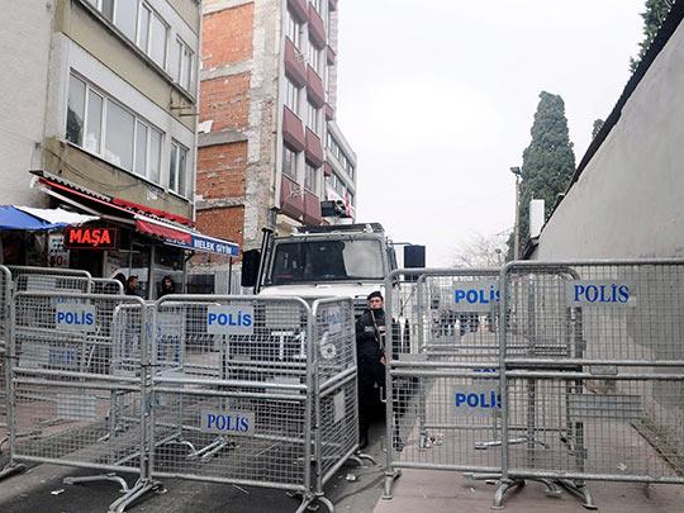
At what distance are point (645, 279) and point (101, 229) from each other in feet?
27.4

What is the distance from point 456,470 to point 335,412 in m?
1.13

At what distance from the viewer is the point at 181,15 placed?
16.5 m

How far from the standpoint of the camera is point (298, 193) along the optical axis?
26.2 m

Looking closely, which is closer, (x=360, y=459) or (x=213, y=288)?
(x=360, y=459)

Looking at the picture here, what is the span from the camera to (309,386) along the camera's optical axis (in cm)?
459

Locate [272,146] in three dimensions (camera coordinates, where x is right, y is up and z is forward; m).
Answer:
(-2.79, 4.43, 22.92)

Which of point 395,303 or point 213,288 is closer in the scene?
point 395,303

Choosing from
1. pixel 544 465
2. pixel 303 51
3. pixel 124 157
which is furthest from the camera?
pixel 303 51

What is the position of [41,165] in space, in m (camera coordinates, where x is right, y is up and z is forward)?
(-5.57, 1.69, 10.26)

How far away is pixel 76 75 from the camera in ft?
37.3

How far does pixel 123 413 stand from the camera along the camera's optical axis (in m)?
5.77

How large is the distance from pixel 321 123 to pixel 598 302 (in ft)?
88.0

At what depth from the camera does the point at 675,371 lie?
510cm

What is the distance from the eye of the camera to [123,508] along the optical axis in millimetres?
4483

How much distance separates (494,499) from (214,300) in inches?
110

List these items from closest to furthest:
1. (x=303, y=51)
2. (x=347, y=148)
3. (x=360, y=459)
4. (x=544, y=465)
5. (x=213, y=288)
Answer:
(x=544, y=465), (x=360, y=459), (x=213, y=288), (x=303, y=51), (x=347, y=148)

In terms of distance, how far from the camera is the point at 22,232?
9.64m

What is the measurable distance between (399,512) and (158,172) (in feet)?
42.7

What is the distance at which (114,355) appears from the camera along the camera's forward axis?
5.38 m

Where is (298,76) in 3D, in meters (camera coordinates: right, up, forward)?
(-1.99, 8.11, 25.78)

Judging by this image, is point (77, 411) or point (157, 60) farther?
point (157, 60)

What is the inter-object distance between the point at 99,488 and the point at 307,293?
387 centimetres
